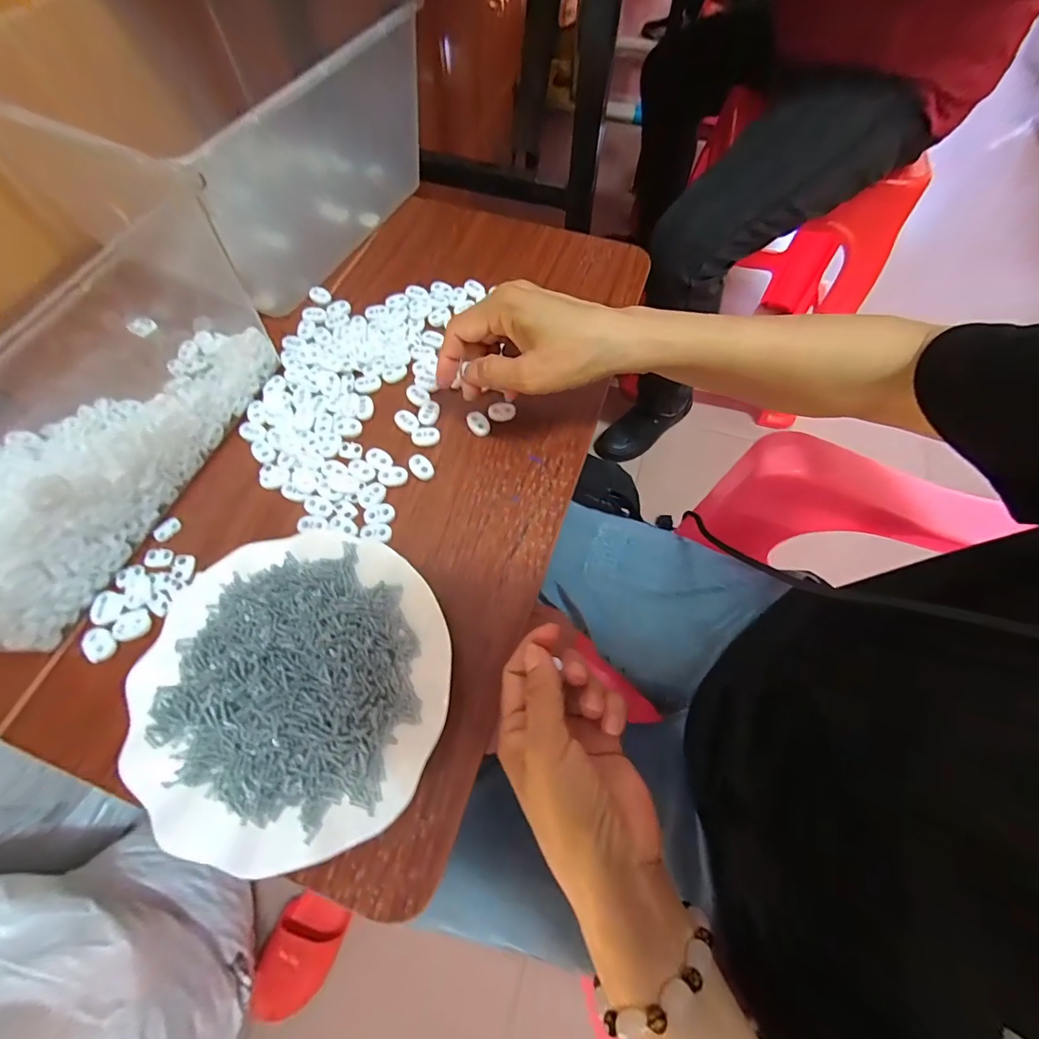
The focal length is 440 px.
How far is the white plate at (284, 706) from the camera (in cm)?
27.6
